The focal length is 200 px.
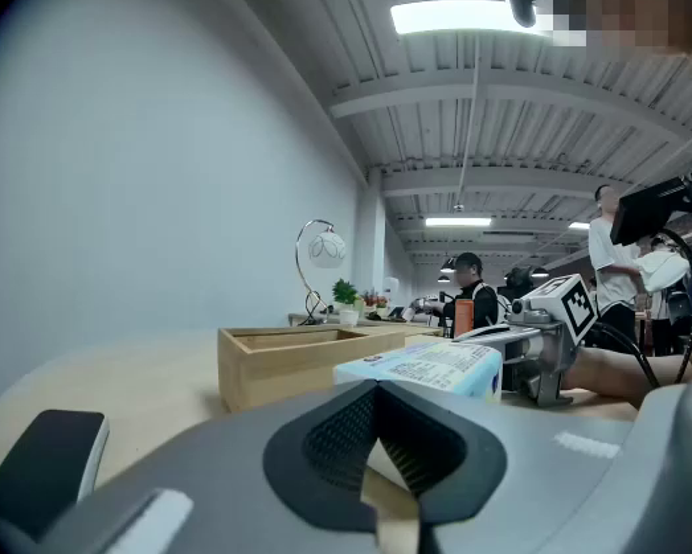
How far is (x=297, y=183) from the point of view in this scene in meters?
1.66

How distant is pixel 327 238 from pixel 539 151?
3.15 m

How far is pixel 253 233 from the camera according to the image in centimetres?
130.9

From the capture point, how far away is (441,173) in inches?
101.67

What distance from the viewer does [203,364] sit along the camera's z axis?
31.1 cm

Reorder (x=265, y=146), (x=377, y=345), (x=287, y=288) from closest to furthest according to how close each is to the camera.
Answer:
1. (x=377, y=345)
2. (x=265, y=146)
3. (x=287, y=288)

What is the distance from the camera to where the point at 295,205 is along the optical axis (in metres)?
1.67

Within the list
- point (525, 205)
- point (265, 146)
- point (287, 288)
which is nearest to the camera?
point (265, 146)

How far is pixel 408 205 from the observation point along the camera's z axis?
3.88 meters

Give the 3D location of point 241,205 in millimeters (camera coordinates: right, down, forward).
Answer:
(-674, -458, 1201)

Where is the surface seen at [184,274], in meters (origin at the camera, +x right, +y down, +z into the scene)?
(-0.833, -0.021, 0.905)

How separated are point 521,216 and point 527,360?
465.7 cm

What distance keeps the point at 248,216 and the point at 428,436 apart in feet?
4.75

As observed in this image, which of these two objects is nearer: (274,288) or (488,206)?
(274,288)

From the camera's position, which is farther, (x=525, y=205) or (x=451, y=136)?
(x=525, y=205)

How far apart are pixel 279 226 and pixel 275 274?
0.37 metres

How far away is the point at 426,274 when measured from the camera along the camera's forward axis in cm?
466.9

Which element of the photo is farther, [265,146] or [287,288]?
[287,288]

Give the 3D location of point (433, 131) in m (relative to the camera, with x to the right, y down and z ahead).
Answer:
(1.005, -1.790, 1.992)

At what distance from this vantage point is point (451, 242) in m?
4.41

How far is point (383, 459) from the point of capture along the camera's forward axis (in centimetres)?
12.2

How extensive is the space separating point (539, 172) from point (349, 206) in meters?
2.83

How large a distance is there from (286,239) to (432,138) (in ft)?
7.13
